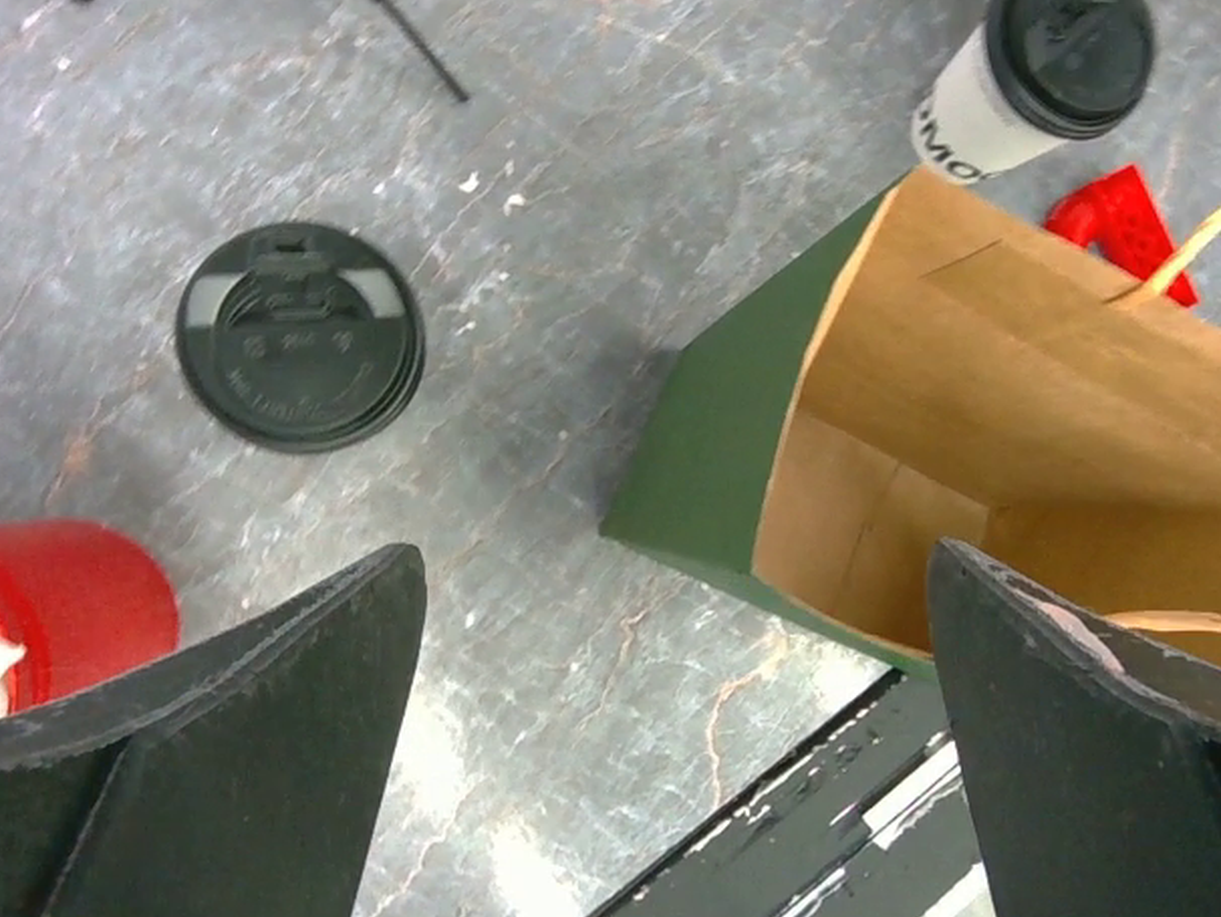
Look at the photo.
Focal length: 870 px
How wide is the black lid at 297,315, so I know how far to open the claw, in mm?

Approximately 84 millimeters

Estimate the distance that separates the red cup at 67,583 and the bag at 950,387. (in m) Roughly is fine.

Approximately 0.34 meters

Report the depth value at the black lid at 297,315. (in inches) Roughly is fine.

Approximately 13 inches

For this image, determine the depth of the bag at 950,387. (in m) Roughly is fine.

Approximately 0.34 meters

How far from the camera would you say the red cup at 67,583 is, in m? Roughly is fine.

Approximately 0.32 meters

